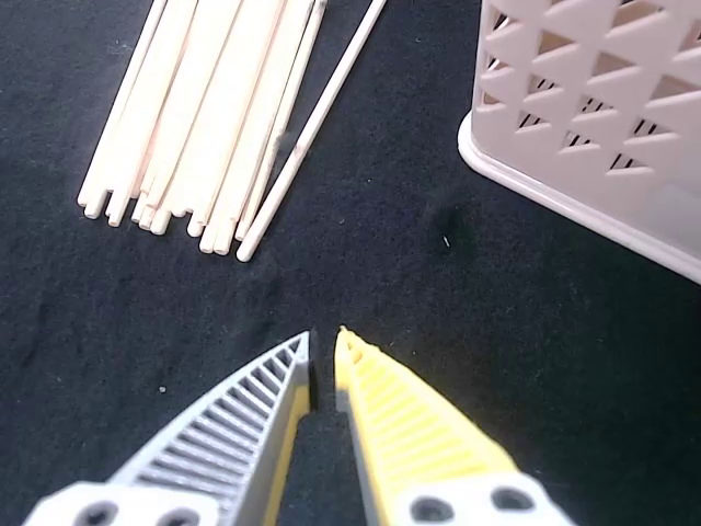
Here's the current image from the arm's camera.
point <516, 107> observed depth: 15.8 centimeters
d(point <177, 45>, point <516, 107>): 16.3 centimeters
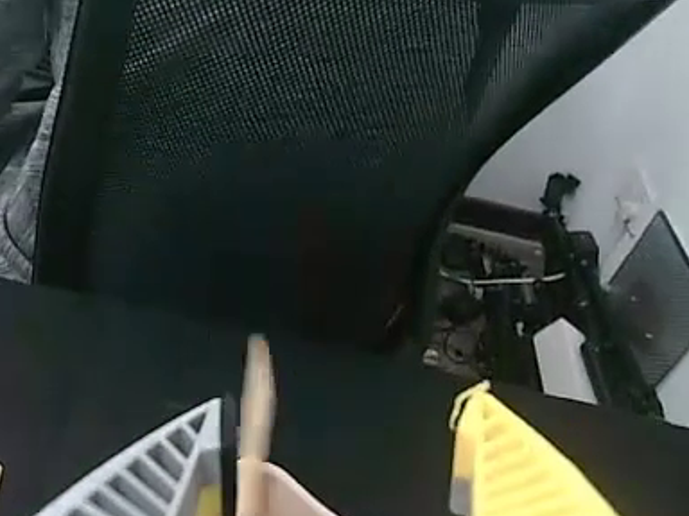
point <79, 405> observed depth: 41.4 centimeters
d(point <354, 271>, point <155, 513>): 59.2 centimeters
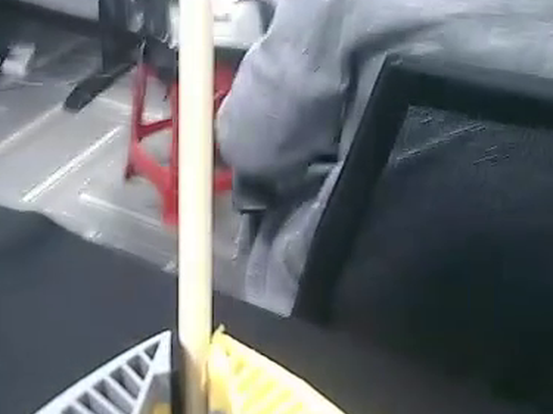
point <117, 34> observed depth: 198.3 centimeters
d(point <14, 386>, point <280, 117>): 41.4 centimeters
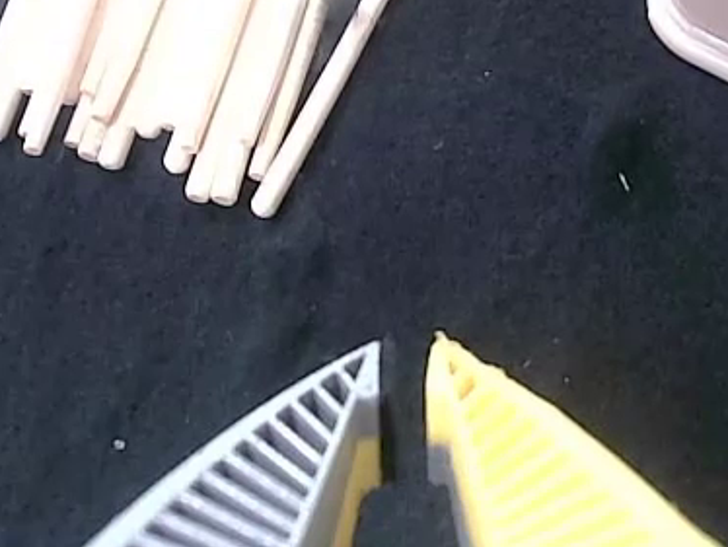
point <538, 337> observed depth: 17.0 centimeters
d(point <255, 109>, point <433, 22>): 4.5 centimeters
